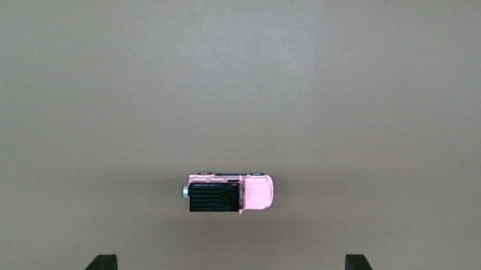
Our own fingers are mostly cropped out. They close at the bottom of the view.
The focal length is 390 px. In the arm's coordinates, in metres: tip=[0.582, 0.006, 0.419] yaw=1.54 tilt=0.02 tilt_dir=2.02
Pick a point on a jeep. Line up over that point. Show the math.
Jeep: at (230, 192)
Going straight down, the gripper lands at: (244, 135)
Error right in the picture ≈ -0.021 m
Error up in the picture ≈ -0.074 m
Picture right, in the arm's axes = (cos(yaw), sin(yaw)) = (cos(1.54), sin(1.54)) = (0.031, 1.000)
Picture up, in the arm's axes = (-sin(yaw), cos(yaw)) = (-1.000, 0.031)
Move = error right * picture right + error up * picture up = -0.021 * (0.031, 1.000) + (-0.074) * (-1.000, 0.031) = (0.073, -0.023) m
New position = tip + move = (0.582, 0.006) + (0.073, -0.023) = (0.655, -0.017) m
Distance to move = sqrt(0.073^2 + (-0.023)^2) = 0.077 m
Already lined up (within 0.02 m)? 0.077 >= 0.02, so no
